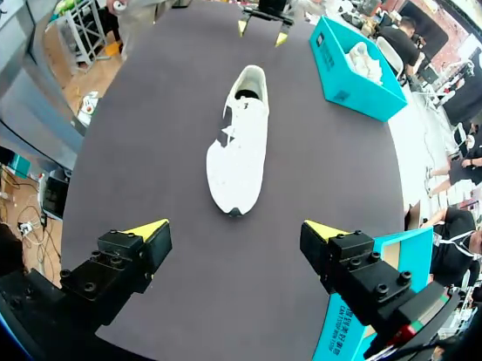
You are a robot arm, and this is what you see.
Judging by the image, how wide do you think the shoe near [236, 153] is? [inches] Leave out the unit. -> 3.6
I want to know how far the shoebox near [349, 90] is from the shoe near [236, 153]. [inches] Leave out the unit. -> 15.6
Which is nearer to the camera, would you say: the shoebox near [349, 90] or the shoe near [236, 153]? -> shoe
